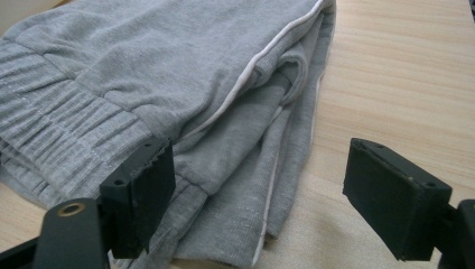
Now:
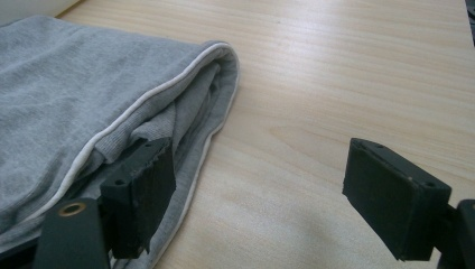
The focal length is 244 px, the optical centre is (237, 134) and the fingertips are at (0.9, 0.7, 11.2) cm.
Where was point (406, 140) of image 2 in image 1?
[409, 147]
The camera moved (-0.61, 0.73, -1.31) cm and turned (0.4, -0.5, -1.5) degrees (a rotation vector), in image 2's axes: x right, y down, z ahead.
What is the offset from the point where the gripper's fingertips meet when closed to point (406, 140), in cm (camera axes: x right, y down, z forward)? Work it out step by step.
In image 1: (409, 147)
Lens distortion: small
With the camera's turn undone = (409, 147) rotated by (-0.4, 0.5, 1.5) degrees = (412, 153)
Disparity in y = 153 − 140 = 13 px
Pixels from centre = 153 − 134 = 19 px
Depth = (focal length × move down − pixels from centre × move ahead) ÷ disparity = (244 × 0.73 − 19 × (-1.31)) ÷ 13 = (178.12 − (-24.89)) ÷ 13 = 203.01 ÷ 13 = 15.6 cm
Right of the camera = (x − centre x) × depth ÷ focal length = (406 − 237) × 15.6 ÷ 244 = 10.8 cm
Down from the camera = (y − centre y) × depth ÷ focal length = (140 − 134) × 15.6 ÷ 244 = 0.4 cm
Offset = (right, down, depth) − fingertips = (10.8, 0.4, 15.6) − (0.9, 0.7, 11.2) = (9.9, -0.3, 4.4) cm
Would closing now pinch that exact spot? no
